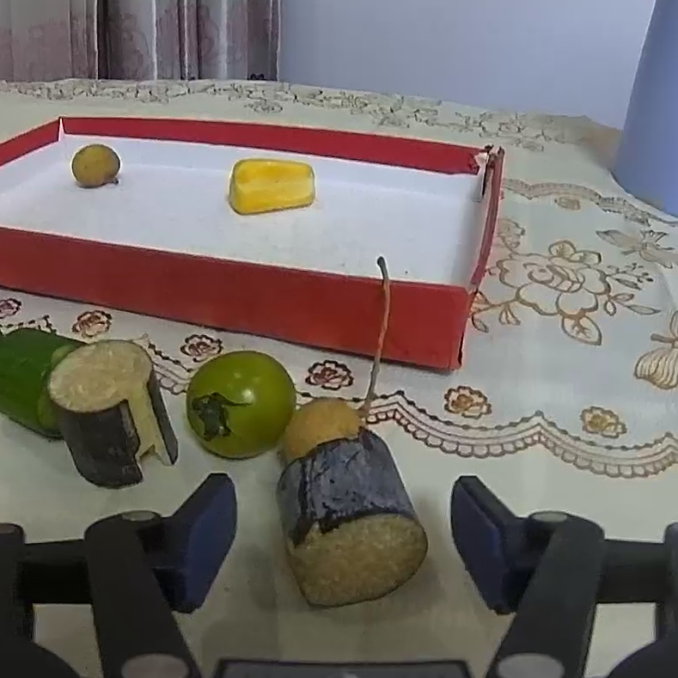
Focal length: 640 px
[request] Grasp planning: width of the round fruit at column 240, row 397?
a) 1.3 cm
b) 2.1 cm
c) 5.3 cm
d) 3.3 cm
[reply] d
[request] Which is farther out, the round fruit at column 240, row 397 or the red tray at column 230, row 285?
a) the round fruit
b) the red tray
[reply] b
[request] Compute the norm of the vector from the red tray at column 230, row 285 to the round fruit at column 240, row 397.
a) 6.8 cm
b) 3.8 cm
c) 12.1 cm
d) 2.1 cm
[reply] a
